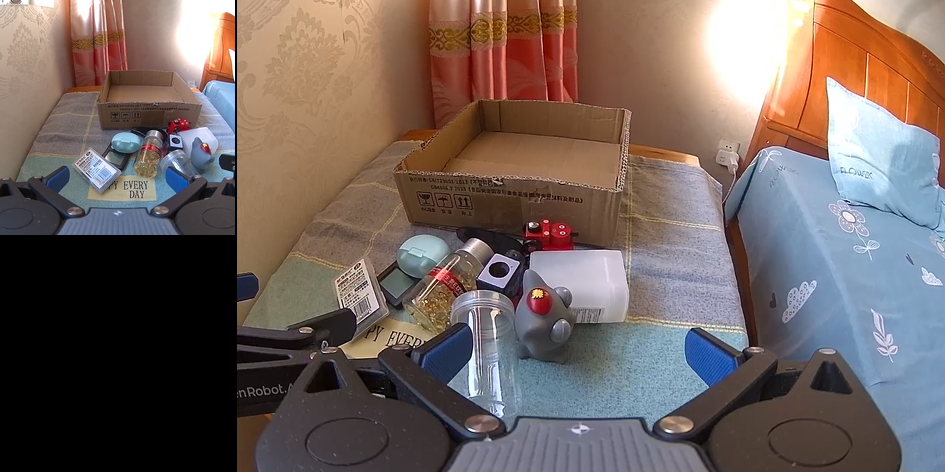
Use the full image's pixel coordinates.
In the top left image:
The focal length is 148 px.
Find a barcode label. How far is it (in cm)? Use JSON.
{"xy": [96, 170], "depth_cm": 26.3}
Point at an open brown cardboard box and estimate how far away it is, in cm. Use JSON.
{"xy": [149, 112], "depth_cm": 32.8}
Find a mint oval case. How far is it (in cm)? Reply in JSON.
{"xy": [126, 142], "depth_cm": 29.0}
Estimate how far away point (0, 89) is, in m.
0.220
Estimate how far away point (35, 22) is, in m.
0.285
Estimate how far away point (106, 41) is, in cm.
57.8
